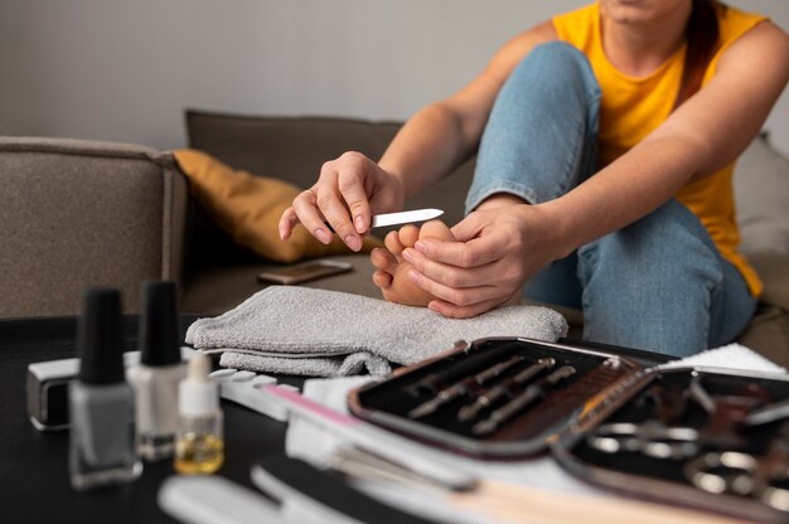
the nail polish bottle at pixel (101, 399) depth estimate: 577 millimeters
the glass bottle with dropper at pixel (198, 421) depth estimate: 602 millimeters
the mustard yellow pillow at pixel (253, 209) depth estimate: 1507 millimeters
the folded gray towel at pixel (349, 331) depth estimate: 817 millimeters
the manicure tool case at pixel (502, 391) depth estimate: 646 millimeters
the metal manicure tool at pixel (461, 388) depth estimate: 647 millimeters
